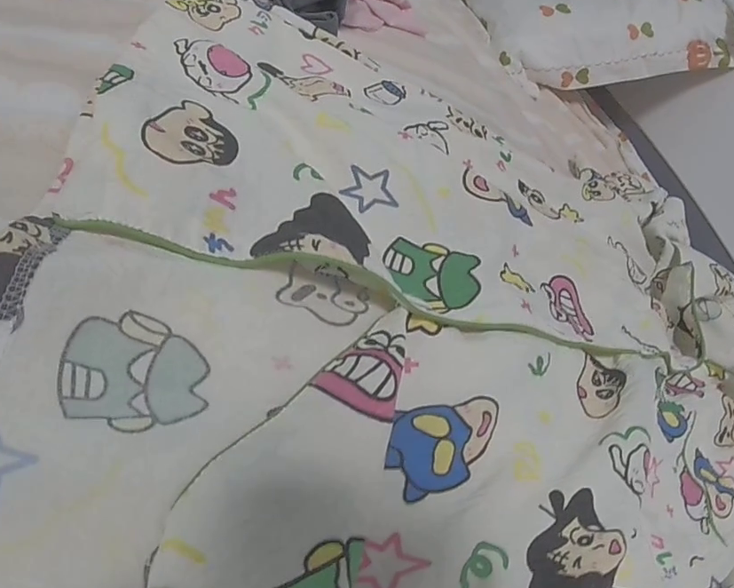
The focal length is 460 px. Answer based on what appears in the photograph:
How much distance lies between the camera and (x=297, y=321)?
0.17 meters

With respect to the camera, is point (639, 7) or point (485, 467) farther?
point (639, 7)

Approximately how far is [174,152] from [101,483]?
0.426 feet

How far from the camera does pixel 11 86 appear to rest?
0.17m

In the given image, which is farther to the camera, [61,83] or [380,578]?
[61,83]

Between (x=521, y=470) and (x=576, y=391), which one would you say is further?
(x=576, y=391)

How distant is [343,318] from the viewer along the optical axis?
0.18m

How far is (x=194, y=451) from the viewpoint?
12.3cm

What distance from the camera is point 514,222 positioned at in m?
0.25

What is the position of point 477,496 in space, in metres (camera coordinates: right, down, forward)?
(0.040, 0.072, 0.153)

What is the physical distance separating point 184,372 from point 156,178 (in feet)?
0.26

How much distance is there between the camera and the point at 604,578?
137 mm

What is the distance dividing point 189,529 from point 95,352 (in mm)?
59

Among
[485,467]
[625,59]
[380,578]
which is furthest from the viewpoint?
[625,59]

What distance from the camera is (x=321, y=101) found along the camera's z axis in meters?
0.26

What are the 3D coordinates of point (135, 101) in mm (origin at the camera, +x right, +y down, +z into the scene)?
(-99, -85, 183)

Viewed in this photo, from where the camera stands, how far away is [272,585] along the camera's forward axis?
10.8cm

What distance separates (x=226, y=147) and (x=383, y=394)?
128 millimetres

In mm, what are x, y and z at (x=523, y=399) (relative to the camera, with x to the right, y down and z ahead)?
(69, 45, 191)

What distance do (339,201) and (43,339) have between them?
132mm

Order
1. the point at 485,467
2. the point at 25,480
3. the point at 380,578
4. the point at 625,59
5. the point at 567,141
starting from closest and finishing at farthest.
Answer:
the point at 25,480
the point at 380,578
the point at 485,467
the point at 567,141
the point at 625,59

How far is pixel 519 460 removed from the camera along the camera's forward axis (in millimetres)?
172

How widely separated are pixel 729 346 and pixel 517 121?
31.0 cm
